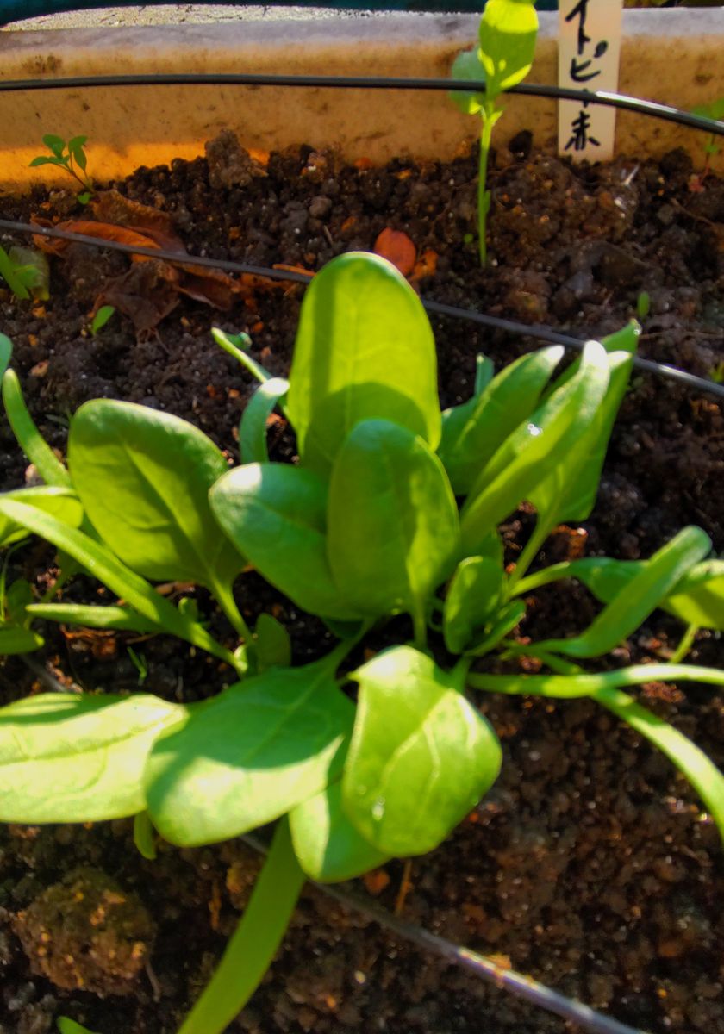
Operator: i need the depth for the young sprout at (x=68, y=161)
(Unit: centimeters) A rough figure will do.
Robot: Estimated at 45 cm.
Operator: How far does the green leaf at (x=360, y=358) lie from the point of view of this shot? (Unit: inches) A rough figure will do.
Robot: About 12 in.
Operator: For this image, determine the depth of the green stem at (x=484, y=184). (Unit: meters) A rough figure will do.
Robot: About 0.41 m.
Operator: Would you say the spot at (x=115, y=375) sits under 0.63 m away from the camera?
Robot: yes
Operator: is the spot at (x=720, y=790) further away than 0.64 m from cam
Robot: no
